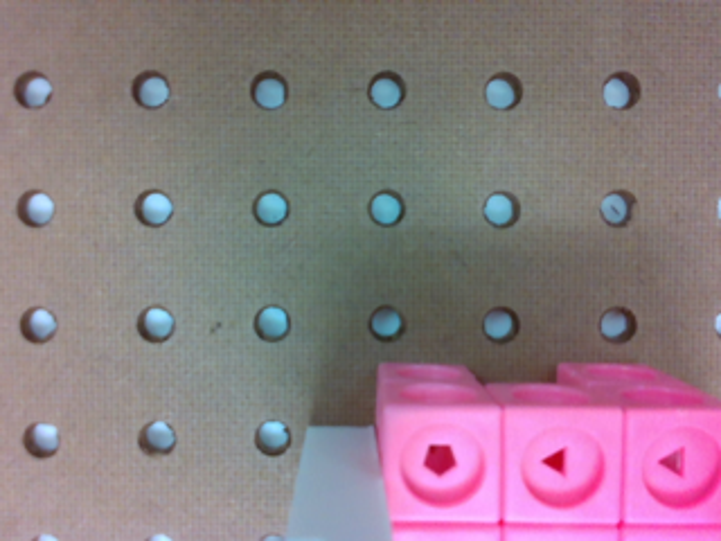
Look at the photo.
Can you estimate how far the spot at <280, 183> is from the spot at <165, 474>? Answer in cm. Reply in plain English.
About 7 cm, straight-line.
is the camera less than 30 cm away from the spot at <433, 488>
Yes.
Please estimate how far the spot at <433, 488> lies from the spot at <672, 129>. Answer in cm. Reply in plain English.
9 cm or so.
